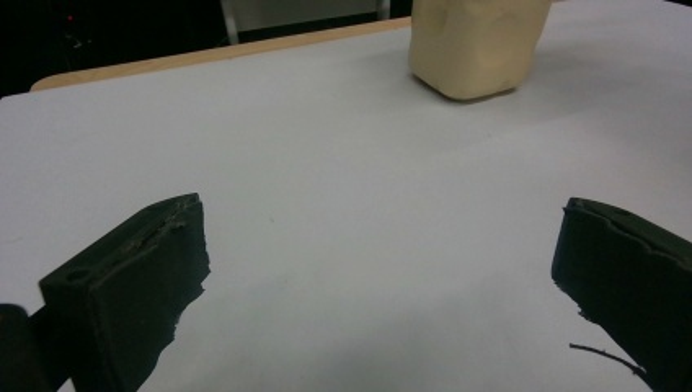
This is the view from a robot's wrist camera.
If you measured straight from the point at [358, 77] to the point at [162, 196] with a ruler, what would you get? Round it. approximately 20 centimetres
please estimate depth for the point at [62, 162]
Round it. approximately 24 centimetres
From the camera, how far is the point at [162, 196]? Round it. approximately 21 centimetres
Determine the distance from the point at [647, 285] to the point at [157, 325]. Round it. approximately 10 centimetres
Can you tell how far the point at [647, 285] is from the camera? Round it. approximately 7 centimetres
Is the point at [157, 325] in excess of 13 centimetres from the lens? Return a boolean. false
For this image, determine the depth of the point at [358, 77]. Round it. approximately 33 centimetres
